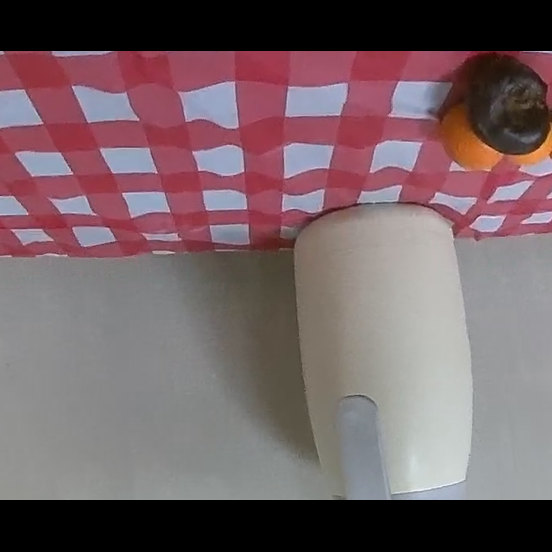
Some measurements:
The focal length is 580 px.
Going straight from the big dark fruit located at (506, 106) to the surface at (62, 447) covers 45.1 centimetres.
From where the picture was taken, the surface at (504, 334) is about 53.4 centimetres away.
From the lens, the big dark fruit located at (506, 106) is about 25.1 centimetres away.
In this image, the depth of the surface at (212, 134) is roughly 31.1 centimetres.
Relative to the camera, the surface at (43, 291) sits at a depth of 52.3 centimetres.
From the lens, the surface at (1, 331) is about 51.2 centimetres away.
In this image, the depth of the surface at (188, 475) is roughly 49.0 centimetres.
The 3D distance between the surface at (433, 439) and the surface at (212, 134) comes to 24.4 centimetres.
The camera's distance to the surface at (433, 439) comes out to 37.7 centimetres.
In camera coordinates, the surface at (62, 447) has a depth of 49.0 centimetres.
